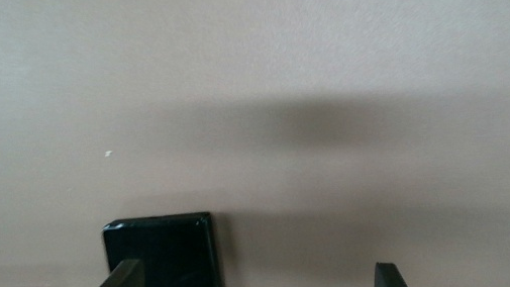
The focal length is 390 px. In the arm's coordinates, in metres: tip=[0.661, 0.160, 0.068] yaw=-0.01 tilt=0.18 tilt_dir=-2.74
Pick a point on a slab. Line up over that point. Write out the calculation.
Slab: pixel (165, 280)
Going straight down, the gripper lands at: (288, 205)
Error right in the picture ≈ -0.077 m
Error up in the picture ≈ -0.049 m
Picture right, in the arm's axes = (cos(yaw), sin(yaw)) = (cos(-0.01), sin(-0.01)) = (1.000, -0.010)
Picture up, in the arm's axes = (-sin(yaw), cos(yaw)) = (0.010, 1.000)
Move = error right × picture right + error up × picture up = -0.077 × (1.000, -0.010) + (-0.049) × (0.010, 1.000) = (-0.077, -0.048) m
New position = tip + move = (0.661, 0.160) + (-0.077, -0.048) = (0.584, 0.112) m
Length of the move = √((-0.077)² + (-0.048)²) = 0.091 m
Lined up before the move (within 0.02 m)? 0.091 ≥ 0.02, so no
